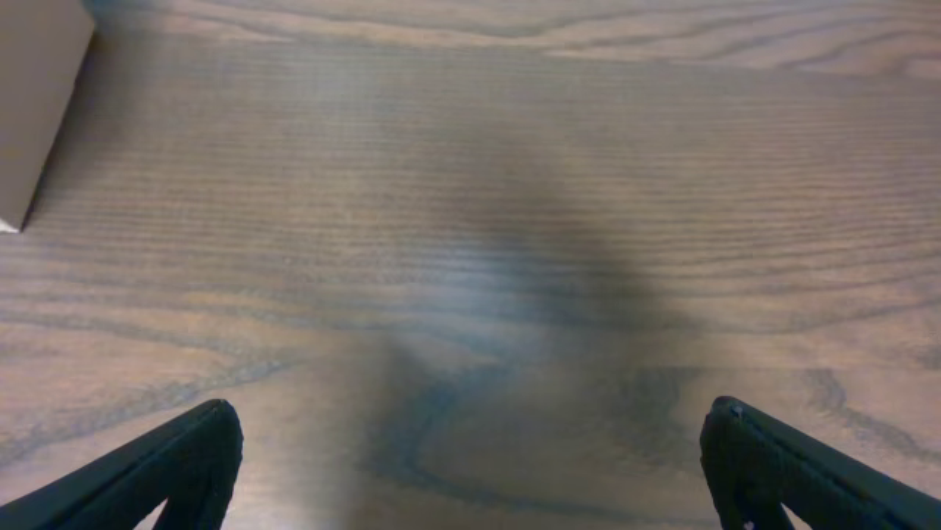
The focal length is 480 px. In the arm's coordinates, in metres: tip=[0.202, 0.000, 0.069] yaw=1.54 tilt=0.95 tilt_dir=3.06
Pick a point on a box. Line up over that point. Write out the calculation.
Box: pixel (47, 27)
Going straight down, the gripper lands at: (451, 479)
Gap right in the picture: about -0.196 m
Gap up in the picture: about 0.189 m
Picture right, in the arm's axes = (cos(yaw), sin(yaw)) = (cos(1.54), sin(1.54)) = (0.031, 1.000)
Picture up, in the arm's axes = (-sin(yaw), cos(yaw)) = (-1.000, 0.031)
Move = gap right * picture right + gap up * picture up = -0.196 * (0.031, 1.000) + 0.189 * (-1.000, 0.031) = (-0.195, -0.190) m
Target = tip + move = (0.202, 0.000) + (-0.195, -0.190) = (0.007, -0.190) m
Length of the move = sqrt((-0.195)^2 + (-0.190)^2) = 0.272 m
Lined up before moving (within 0.02 m)? 0.272 >= 0.02, so no
